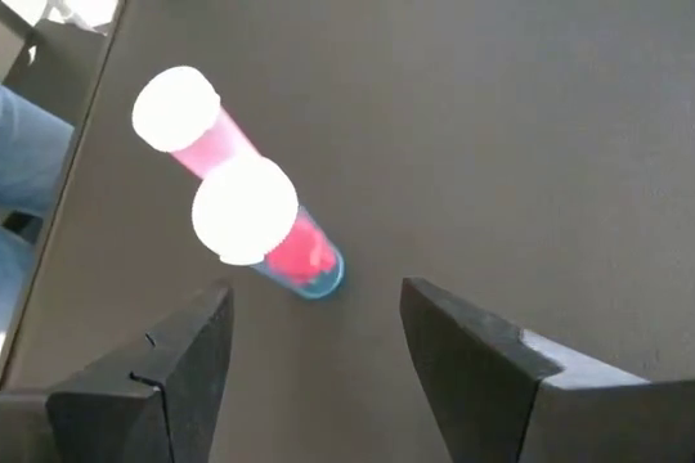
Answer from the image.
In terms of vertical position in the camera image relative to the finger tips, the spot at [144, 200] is further up.
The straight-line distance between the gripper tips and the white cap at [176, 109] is 6.9 cm.
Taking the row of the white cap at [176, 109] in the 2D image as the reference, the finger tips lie below it.
